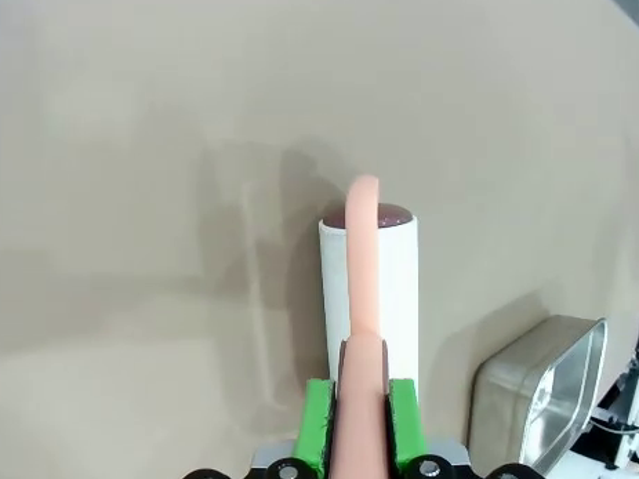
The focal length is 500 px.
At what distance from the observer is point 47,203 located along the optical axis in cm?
15.2

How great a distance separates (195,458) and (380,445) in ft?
0.385

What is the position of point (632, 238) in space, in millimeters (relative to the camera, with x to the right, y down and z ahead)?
(484, -10, 673)

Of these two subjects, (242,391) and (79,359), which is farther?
(242,391)

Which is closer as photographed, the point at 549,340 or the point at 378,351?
the point at 378,351

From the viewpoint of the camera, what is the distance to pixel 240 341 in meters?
0.213

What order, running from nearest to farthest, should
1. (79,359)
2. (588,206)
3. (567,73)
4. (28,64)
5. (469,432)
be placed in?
(28,64) < (79,359) < (469,432) < (567,73) < (588,206)

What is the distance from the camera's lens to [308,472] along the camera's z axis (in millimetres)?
102

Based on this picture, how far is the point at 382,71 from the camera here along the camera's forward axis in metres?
0.250

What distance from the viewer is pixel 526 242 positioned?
1.285ft

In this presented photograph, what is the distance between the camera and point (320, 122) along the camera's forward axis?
22.7cm

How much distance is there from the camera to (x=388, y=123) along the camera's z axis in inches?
10.14

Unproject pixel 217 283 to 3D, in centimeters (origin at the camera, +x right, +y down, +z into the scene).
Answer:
(-4.2, 1.8, 20.2)

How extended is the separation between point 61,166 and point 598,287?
60.7 cm

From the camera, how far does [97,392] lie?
170 mm

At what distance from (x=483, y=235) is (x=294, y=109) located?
185mm

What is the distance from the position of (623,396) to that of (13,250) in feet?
6.590

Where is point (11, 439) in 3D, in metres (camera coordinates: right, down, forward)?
(-0.112, 0.069, 0.147)

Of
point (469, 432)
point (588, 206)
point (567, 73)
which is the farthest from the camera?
point (588, 206)

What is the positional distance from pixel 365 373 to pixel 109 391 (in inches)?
3.92

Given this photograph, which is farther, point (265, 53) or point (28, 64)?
point (265, 53)

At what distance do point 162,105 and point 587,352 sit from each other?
453 mm

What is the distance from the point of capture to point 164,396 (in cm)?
19.0
